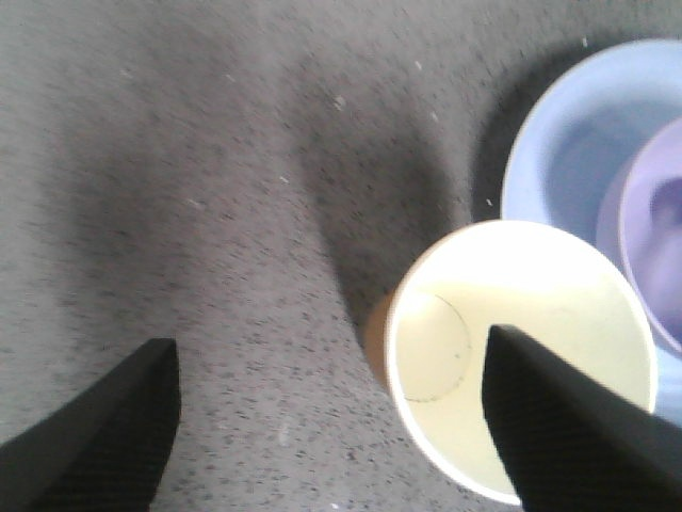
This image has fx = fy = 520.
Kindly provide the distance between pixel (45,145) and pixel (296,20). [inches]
Around 6.3 in, point to point.
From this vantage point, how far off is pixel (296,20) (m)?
Approximately 0.320 m.
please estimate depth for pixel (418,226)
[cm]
30.5 cm from the camera.
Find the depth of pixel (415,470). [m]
Close to 0.279 m.
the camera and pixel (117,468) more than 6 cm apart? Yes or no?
yes
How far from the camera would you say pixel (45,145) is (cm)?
Depth: 28.9 cm.
